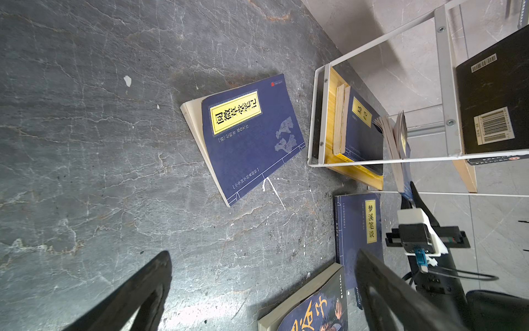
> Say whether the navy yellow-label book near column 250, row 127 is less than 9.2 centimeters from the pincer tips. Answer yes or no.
No
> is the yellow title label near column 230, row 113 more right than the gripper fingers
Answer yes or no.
No
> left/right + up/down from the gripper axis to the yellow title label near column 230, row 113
1.6 inches left / 1.1 inches up
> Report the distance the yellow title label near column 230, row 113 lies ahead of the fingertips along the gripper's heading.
6.8 inches
